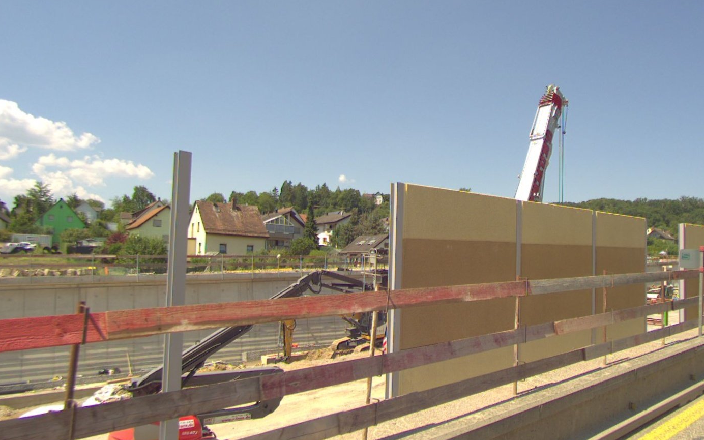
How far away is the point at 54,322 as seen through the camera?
25668mm

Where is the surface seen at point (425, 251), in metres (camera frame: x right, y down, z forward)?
(1.78, 0.73, 12.03)

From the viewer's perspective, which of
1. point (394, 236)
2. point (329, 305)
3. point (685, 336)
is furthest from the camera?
point (329, 305)

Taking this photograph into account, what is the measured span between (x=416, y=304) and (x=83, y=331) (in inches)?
843

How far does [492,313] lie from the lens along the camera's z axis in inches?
536

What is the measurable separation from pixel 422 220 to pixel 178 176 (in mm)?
5865

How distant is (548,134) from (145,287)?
23456mm

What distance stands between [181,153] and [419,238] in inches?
229

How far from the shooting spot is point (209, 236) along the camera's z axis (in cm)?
6655

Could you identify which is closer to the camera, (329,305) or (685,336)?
(685,336)

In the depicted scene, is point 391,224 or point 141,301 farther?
point 141,301

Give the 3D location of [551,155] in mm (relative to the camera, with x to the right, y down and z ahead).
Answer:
(10680, -3321, 26646)

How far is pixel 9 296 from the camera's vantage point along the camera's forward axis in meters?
24.8

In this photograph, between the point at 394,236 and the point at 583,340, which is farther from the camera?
the point at 583,340

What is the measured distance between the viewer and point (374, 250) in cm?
1342

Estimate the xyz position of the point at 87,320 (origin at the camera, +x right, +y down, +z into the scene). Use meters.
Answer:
(-13.63, 5.01, 26.59)

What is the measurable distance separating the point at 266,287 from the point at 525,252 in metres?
21.9

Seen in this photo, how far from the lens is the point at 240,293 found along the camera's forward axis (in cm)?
3229

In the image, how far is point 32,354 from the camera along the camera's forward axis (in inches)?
974

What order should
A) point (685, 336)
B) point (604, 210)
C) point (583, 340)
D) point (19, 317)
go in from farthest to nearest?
point (19, 317), point (604, 210), point (583, 340), point (685, 336)

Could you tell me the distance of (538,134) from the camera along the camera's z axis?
1043 inches

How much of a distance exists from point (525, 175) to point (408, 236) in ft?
52.8

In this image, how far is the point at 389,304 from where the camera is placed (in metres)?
11.3
